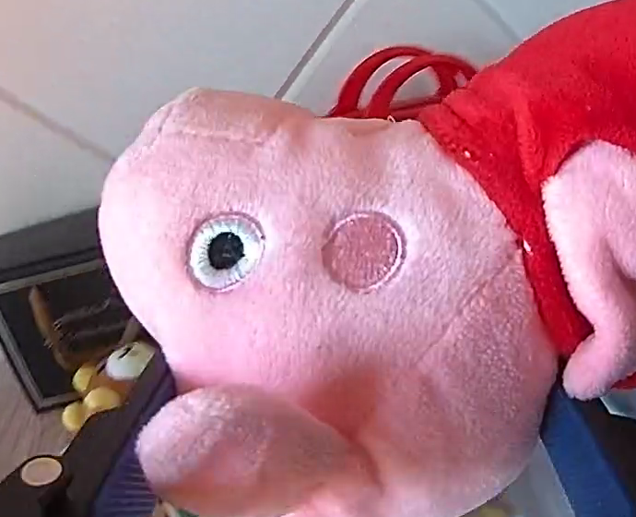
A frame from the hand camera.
- Please tell me whether the pink pig plush at (362,324) or the dark box at (40,306) is farther from the camera. Tell me briefly.
- The dark box.
- What depth would a depth sensor at the camera report for pixel (249,441), in centimeters? Round it. Tell me briefly.
- Roughly 9 centimetres.
- i need the depth for pixel (402,171)
Report lengths in centimeters. Round it. Answer in a sentence.
- I'd say 10 centimetres.
- From the camera, how far is pixel (169,162), in centimeters? Round it. Answer in a sentence.
- Its depth is about 11 centimetres.
- Looking at this photo, what's the depth of pixel (302,397), in centimeters? Round it. Answer in a sentence.
- I'd say 10 centimetres.
